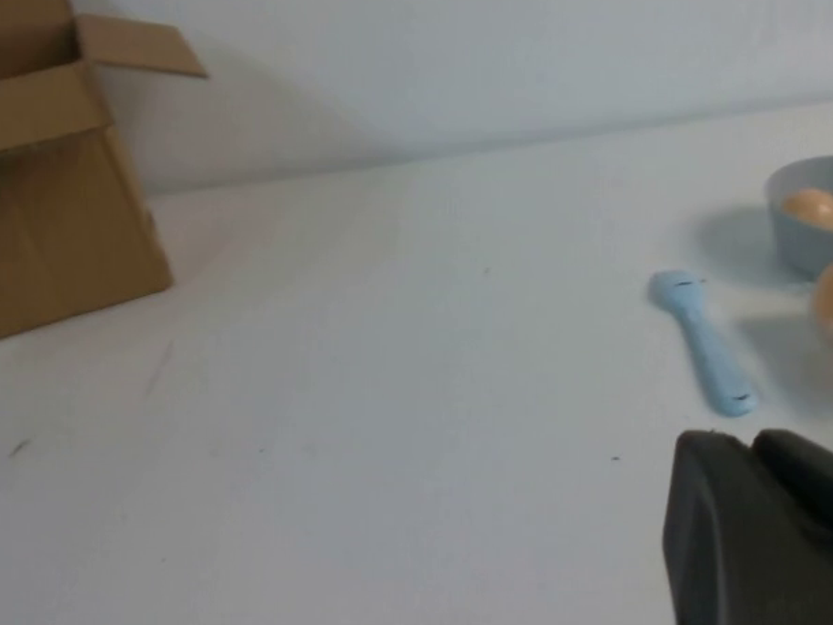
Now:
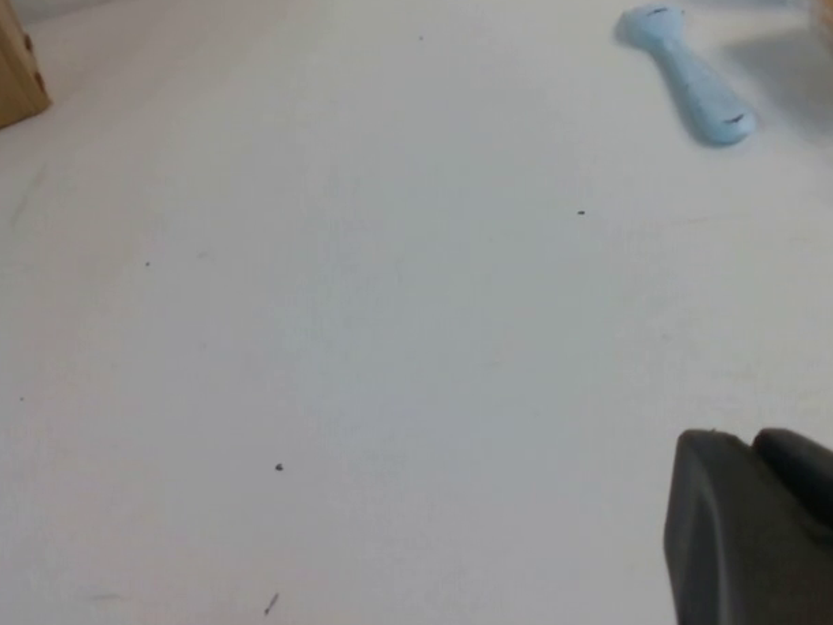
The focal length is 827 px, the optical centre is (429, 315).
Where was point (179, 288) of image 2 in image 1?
[284, 483]
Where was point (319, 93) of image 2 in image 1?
[401, 310]
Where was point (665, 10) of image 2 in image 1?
[690, 283]
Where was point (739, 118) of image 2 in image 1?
[745, 396]
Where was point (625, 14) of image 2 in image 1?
[655, 276]
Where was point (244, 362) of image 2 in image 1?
[337, 561]
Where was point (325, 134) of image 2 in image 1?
[405, 351]
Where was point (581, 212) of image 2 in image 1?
[613, 458]
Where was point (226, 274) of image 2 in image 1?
[323, 476]
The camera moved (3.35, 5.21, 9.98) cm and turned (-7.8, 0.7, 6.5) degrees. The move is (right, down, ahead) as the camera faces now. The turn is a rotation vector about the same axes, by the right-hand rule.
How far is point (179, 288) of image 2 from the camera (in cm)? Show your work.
Match in image 1: (284, 483)
Lens distortion: small
Corrected for the turn = (284, 483) rotated by (7.8, -0.7, -6.5) degrees = (290, 384)
Shift in x = 290 - 179 = 111 px
Pixels from centre = 290 - 429 = -139 px
Depth = (focal length * move right - pixels from centre * move ahead) / shift = (827 * 3.35 - (-139) * 9.98) / 111 = (2770.45 - (-1387.22)) / 111 = 4157.67 / 111 = 37.5 cm
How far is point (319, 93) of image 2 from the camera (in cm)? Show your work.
Match in image 1: (401, 310)
Lens distortion: small
Corrected for the turn = (401, 310) rotated by (7.8, -0.7, -6.5) degrees = (384, 201)
Shift in y = 201 - 93 = 108 px
Pixels from centre = 201 - 315 = -114 px
Depth = (focal length * move down - pixels from centre * move ahead) / shift = (827 * 5.21 - (-114) * 9.98) / 108 = (4308.67 - (-1137.72)) / 108 = 5446.39 / 108 = 50.4 cm
